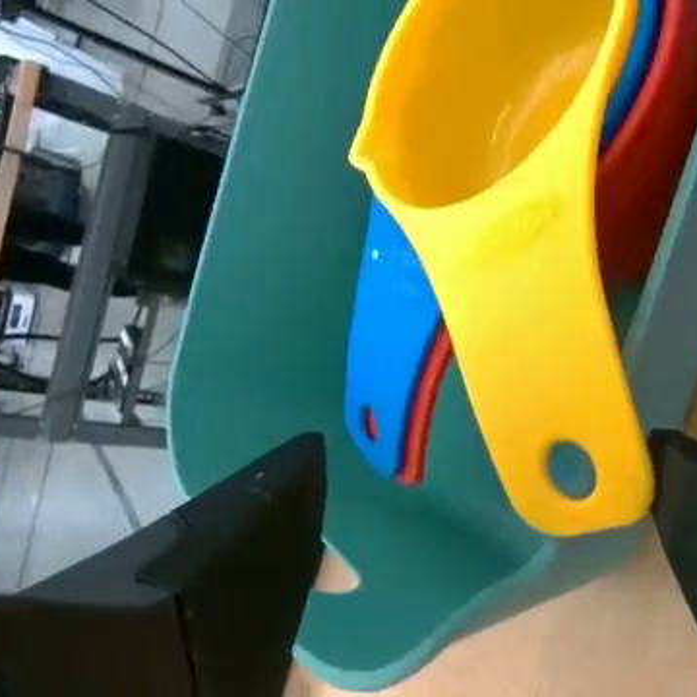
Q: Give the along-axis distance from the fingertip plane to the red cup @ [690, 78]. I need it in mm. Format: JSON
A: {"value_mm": 38}
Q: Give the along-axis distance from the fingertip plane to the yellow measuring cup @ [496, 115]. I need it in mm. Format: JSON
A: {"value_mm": 75}
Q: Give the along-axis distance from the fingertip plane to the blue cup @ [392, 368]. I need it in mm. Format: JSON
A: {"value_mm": 52}
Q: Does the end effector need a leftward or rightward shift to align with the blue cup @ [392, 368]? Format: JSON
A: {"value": "left"}
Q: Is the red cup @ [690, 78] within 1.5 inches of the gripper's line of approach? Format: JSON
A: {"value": false}
